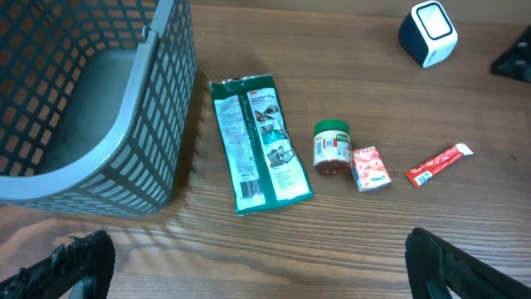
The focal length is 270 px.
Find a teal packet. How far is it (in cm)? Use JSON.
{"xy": [268, 174], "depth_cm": 48.7}
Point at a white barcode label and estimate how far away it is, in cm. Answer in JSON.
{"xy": [425, 177], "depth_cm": 50.2}
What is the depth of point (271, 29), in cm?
67.8
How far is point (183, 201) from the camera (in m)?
0.477
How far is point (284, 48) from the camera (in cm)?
65.0
